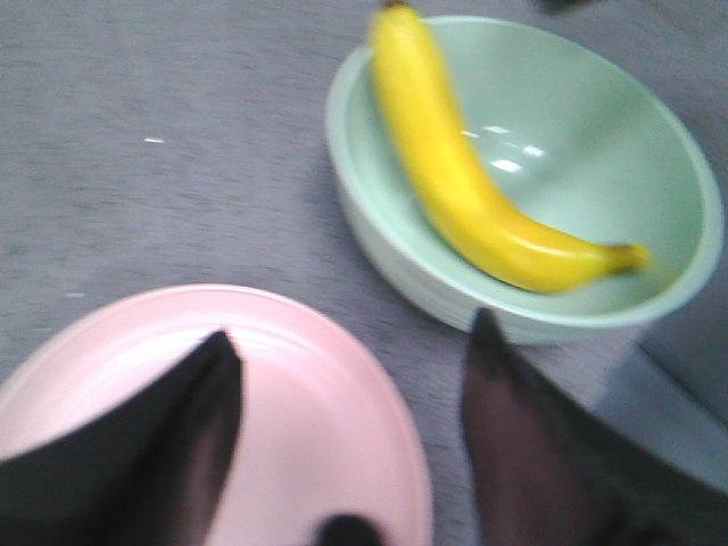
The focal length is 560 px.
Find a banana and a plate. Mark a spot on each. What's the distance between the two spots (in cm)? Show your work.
Banana: at (455, 171), depth ≈ 29.7 cm
Plate: at (329, 432), depth ≈ 27.7 cm
Difference in the image plane ≈ 14.8 cm
Depth difference = 29.7 − 27.7 = 2.0 cm
Total distance = √(difference in the image plane² + depth difference²) = √(14.8² + 2.0²) = 14.9 cm
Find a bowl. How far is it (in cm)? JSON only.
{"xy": [590, 171], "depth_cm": 34.7}
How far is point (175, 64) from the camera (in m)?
0.404
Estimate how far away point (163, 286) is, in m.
0.310
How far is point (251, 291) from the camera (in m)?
0.287
